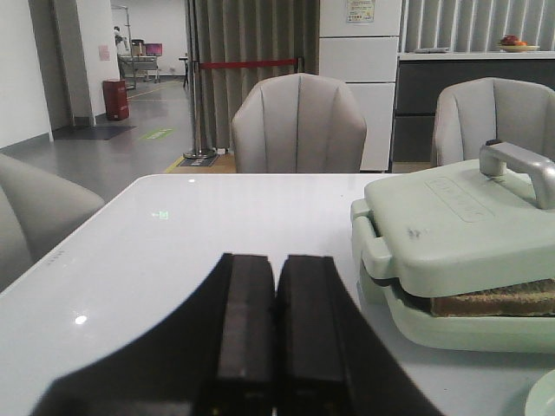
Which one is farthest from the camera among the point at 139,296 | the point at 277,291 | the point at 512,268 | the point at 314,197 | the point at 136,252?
the point at 314,197

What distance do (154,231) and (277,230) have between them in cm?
18.9

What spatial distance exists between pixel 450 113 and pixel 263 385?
1321 mm

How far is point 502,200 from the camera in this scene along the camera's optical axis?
40.1 cm

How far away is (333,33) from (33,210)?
259.4cm

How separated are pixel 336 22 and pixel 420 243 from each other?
2.795 metres

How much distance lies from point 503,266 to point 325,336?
0.987ft

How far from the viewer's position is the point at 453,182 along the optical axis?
0.476 metres

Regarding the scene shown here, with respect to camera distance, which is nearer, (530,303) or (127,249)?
(530,303)

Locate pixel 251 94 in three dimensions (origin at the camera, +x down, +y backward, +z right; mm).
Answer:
(-345, -1548, -96)

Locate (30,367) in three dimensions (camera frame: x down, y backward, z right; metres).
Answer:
(0.158, -0.379, -0.219)

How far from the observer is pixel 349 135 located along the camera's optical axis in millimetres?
1469

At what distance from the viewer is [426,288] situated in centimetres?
33.8

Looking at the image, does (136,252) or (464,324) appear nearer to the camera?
(464,324)

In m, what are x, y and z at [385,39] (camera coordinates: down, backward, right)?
(-1.004, -2.875, 0.720)

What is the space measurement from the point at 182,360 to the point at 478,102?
1.413 metres

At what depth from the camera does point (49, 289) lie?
1.642 ft

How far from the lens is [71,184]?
765 mm

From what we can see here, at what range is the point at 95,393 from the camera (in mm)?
60

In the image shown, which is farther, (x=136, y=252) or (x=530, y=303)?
(x=136, y=252)

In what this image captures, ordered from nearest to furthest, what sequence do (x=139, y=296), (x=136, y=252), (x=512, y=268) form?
(x=512, y=268), (x=139, y=296), (x=136, y=252)

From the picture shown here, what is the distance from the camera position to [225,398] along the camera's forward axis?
0.069 meters

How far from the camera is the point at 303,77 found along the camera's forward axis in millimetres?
1595
